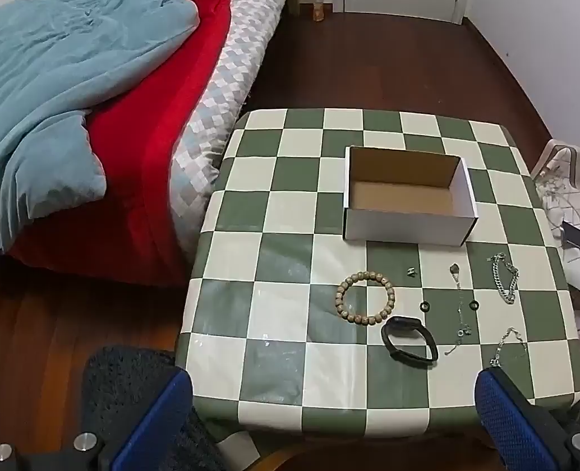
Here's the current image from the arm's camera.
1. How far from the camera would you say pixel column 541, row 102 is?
Close to 1.193 meters.
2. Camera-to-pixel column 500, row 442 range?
Maybe 0.073 meters.
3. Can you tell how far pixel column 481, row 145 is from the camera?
The camera is 0.590 meters from pixel column 481, row 145.
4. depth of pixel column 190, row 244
It's 0.655 meters away.
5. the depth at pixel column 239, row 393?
It's 0.382 meters away.
